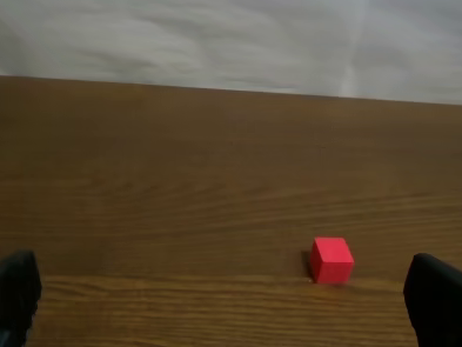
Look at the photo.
If the camera pans left, will the red cube @ (332, 259) drift toward the middle of the frame? Return JSON.
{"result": "no"}
Which way, right or left, is the correct direction to pan the camera to centre the red cube @ (332, 259)? Return JSON.
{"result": "right"}
